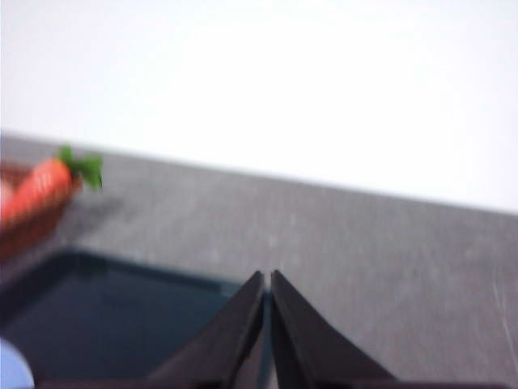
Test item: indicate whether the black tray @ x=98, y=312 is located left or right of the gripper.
Going by the photo, left.
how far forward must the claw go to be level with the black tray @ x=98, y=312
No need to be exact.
I'd say 7 in.
